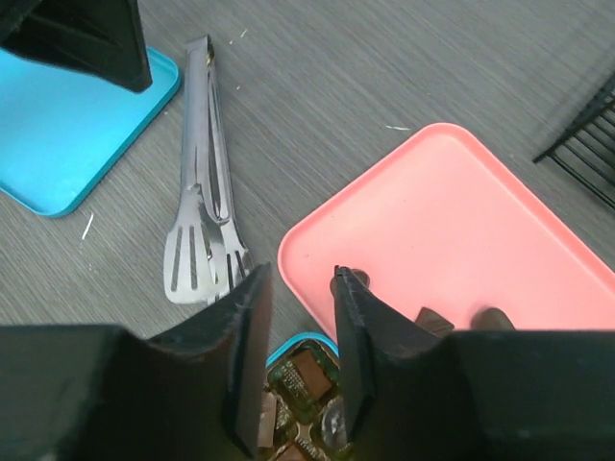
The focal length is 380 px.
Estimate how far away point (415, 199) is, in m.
0.336
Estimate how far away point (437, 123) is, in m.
0.364
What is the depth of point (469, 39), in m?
0.396
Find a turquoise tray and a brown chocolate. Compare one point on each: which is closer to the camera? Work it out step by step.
Turquoise tray: pixel (69, 124), depth ~ 34.4 cm
Brown chocolate: pixel (317, 383), depth ~ 27.0 cm
Depths: 27.0 < 34.4
Closer to the camera: brown chocolate
